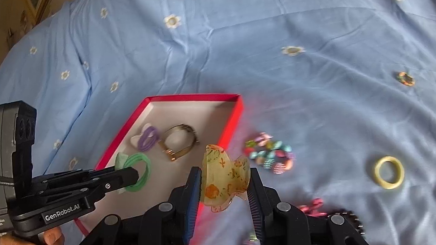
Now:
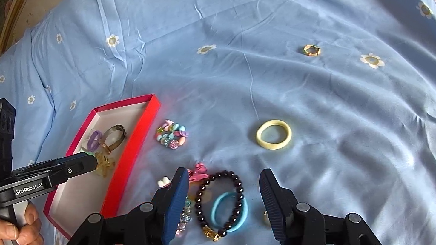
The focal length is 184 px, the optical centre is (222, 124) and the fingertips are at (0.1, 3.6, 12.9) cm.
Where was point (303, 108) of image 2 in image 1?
[412, 147]
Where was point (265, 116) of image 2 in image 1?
[380, 150]
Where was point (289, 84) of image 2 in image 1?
[395, 115]
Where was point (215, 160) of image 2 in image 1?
[331, 195]
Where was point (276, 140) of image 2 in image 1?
[390, 179]
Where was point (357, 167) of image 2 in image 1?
out of view
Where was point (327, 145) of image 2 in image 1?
[425, 189]
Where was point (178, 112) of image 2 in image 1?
[272, 123]
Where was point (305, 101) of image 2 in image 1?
[412, 139]
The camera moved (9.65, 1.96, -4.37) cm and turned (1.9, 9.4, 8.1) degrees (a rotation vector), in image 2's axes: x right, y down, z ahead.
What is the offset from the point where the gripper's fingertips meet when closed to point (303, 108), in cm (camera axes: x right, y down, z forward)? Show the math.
Same point in image 1: (412, 147)
Lens distortion: too large to triangulate
Depth ≈ 19.5 cm
Right of the camera ≈ 9.3 cm
Down from the camera ≈ -1.8 cm
From the fingertips = (right, down, depth) − fingertips = (9.3, -1.8, 19.5) − (0.1, 3.6, 12.9) = (9.2, -5.4, 6.6) cm
Between the fingers? no
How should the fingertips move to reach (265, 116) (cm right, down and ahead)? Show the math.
Same point in image 1: (380, 150)
Lens distortion: too large to triangulate
Depth ≈ 21.0 cm
Right of the camera ≈ 5.1 cm
Down from the camera ≈ -0.9 cm
From the fingertips = (right, down, depth) − fingertips = (5.1, -0.9, 21.0) − (0.1, 3.6, 12.9) = (5.0, -4.5, 8.1) cm
Between the fingers? no
